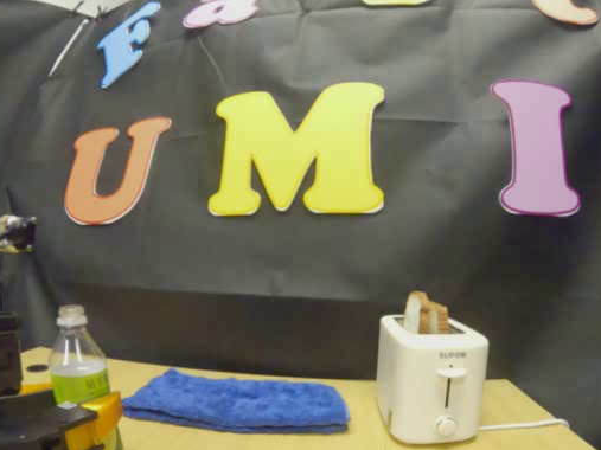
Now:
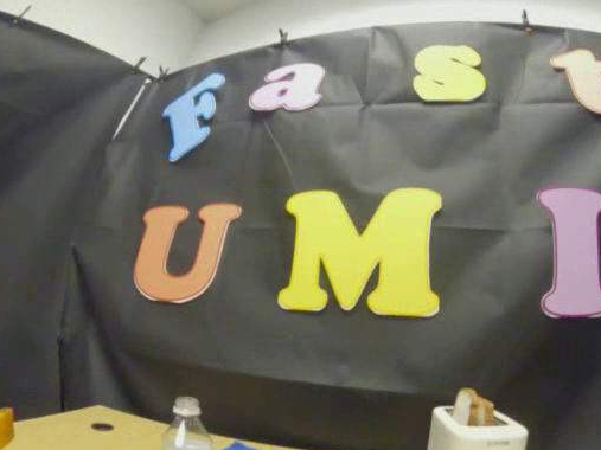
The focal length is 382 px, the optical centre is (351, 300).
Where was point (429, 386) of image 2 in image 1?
[377, 292]
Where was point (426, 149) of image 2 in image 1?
[368, 47]
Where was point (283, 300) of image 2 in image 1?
[214, 206]
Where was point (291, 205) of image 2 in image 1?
[220, 109]
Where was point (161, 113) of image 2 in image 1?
[96, 46]
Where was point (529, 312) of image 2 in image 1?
[486, 207]
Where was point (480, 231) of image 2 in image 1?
[428, 123]
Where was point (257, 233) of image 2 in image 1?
[187, 142]
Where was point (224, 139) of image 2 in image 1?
[156, 58]
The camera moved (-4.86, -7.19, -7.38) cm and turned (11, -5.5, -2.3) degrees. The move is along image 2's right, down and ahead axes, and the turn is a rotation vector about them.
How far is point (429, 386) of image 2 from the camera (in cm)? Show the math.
In image 1: (377, 292)
Lens distortion: too large to triangulate
Estimated depth ≈ 69.7 cm
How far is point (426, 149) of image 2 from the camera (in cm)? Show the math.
In image 1: (368, 47)
Lens distortion: too large to triangulate
Estimated depth ≈ 80.5 cm
